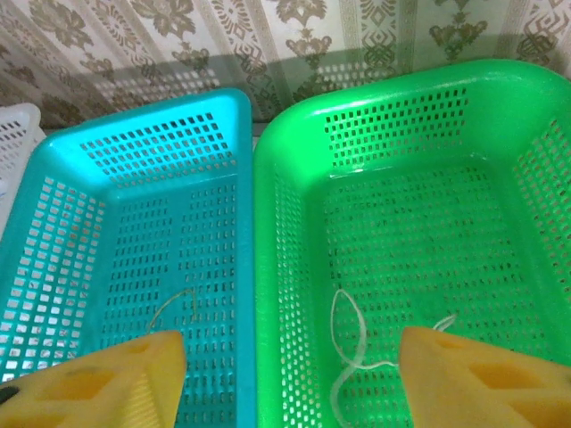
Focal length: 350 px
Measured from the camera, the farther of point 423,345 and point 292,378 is point 292,378.
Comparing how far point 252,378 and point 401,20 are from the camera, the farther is point 401,20.
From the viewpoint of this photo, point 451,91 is 12 inches away.
